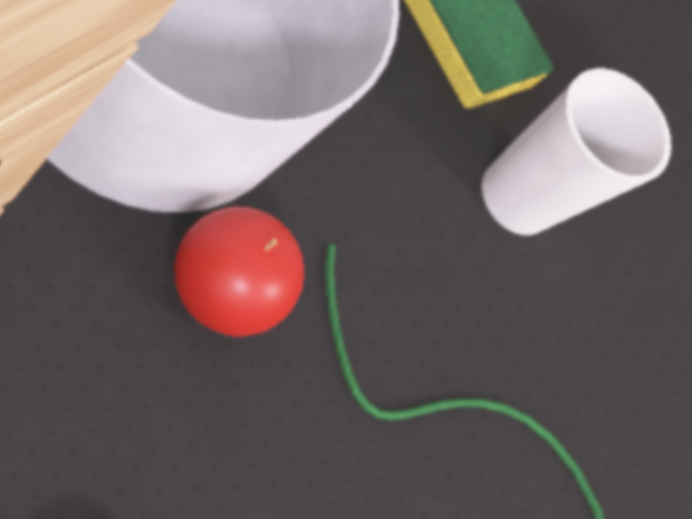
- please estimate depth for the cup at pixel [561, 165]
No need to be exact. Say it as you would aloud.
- one hundred centimetres
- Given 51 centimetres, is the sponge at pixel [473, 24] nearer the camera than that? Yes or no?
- no
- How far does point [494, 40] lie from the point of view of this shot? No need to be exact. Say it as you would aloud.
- one hundred nine centimetres
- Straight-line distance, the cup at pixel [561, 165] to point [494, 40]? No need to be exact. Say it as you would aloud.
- thirteen centimetres
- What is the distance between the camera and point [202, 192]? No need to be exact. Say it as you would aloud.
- ninety-three centimetres
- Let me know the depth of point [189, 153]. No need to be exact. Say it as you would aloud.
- eighty-eight centimetres
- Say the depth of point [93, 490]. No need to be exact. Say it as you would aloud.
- eighty-six centimetres
